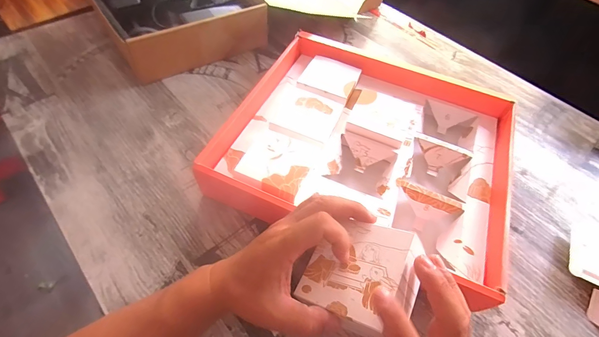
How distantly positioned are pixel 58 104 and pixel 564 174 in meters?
0.827

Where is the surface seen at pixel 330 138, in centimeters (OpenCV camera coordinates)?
(4.6, -4.4, 48.3)

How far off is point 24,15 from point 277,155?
69.1 cm

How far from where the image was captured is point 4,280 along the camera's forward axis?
1081mm

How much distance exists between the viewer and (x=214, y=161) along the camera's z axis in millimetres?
427

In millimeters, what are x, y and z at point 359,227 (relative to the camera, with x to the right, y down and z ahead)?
(56, 55, 303)

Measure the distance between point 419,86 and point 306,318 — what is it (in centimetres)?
46.7

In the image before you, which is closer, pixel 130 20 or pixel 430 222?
pixel 430 222

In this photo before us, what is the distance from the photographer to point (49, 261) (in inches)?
43.44

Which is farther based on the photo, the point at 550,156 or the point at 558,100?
the point at 558,100

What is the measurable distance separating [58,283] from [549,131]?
140.9 centimetres

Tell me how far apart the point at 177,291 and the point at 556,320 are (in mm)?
431

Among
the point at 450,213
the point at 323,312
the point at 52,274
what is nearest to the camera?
the point at 323,312

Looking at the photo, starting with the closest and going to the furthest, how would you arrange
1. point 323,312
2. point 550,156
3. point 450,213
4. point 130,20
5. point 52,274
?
point 323,312
point 450,213
point 550,156
point 130,20
point 52,274

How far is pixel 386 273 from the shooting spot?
0.265 m

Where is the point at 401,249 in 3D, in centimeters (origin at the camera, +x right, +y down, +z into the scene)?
(8.5, 6.8, 27.2)

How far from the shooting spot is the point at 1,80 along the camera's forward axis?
1.849 feet

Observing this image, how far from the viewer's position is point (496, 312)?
15.27 inches

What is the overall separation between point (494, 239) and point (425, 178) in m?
0.132

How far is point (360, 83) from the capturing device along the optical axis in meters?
0.565

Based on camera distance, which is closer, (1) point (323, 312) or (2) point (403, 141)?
(1) point (323, 312)

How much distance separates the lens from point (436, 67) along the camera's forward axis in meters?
0.674

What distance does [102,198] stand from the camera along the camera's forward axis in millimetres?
440
